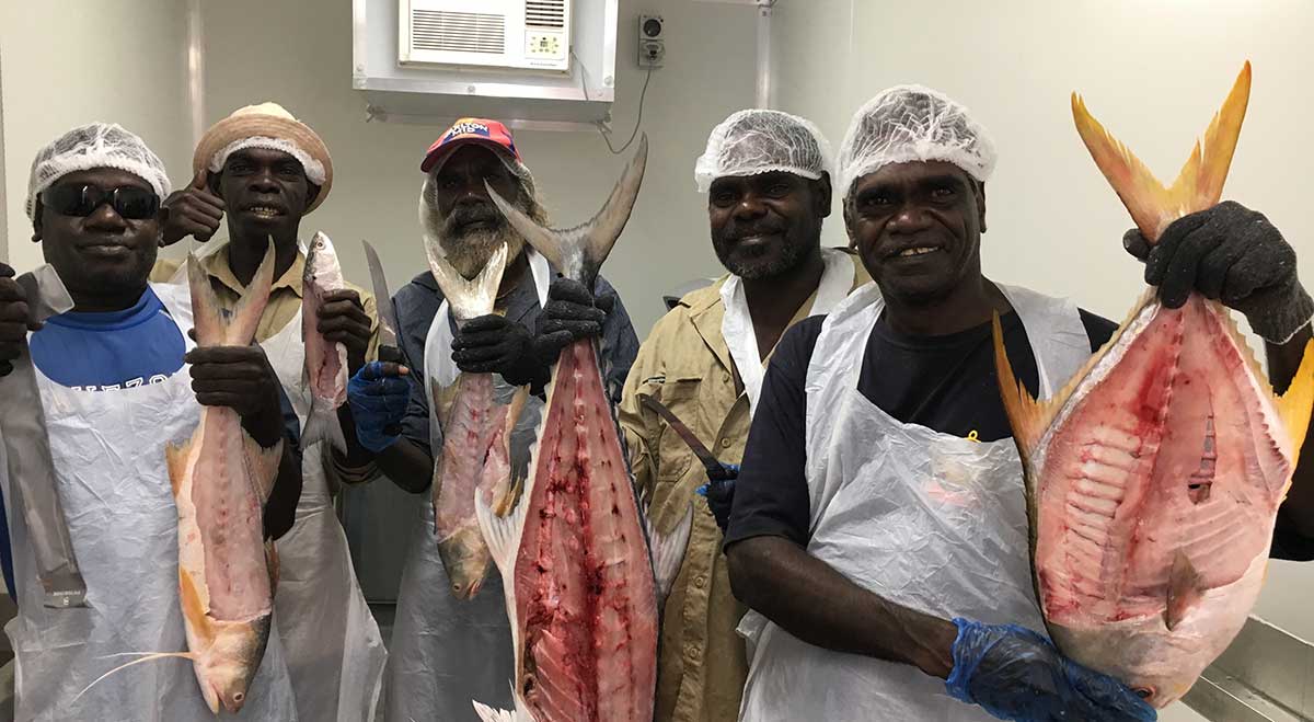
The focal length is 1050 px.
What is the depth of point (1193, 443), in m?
0.97
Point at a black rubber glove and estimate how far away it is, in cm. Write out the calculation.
Position in the image: (497, 350)
Opposite edges: (456, 333), (545, 368)
Apparent span = sqrt((545 - 456)^2 + (368 - 333)^2) = 96 px
Physical span: about 13.3 cm
Distance = focal length * physical span / apparent span = 1050 * 13.3 / 96 = 145.5 cm
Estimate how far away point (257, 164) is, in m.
1.71
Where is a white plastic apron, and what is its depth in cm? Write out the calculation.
Position in the image: (320, 580)
Opposite edges: (288, 323), (339, 718)
Apparent span = sqrt((339 - 288)^2 + (718 - 323)^2) = 398 px
Physical span: about 64.3 cm
Distance = focal length * physical span / apparent span = 1050 * 64.3 / 398 = 169.6 cm
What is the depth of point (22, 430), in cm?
127.6
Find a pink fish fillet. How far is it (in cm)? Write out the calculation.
Position in the image: (226, 516)
Opposite edges: (198, 263), (226, 709)
Apparent span = sqrt((226 - 198)^2 + (709 - 263)^2) = 447 px
Physical span: about 57.5 cm
Distance = focal length * physical span / apparent span = 1050 * 57.5 / 447 = 135.1 cm
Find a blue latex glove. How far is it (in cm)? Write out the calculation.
Position in the image: (377, 405)
Opposite edges: (376, 362), (379, 451)
Apparent span = sqrt((379 - 376)^2 + (451 - 362)^2) = 89 px
Physical span: about 13.1 cm
Distance = focal length * physical span / apparent span = 1050 * 13.1 / 89 = 154.6 cm
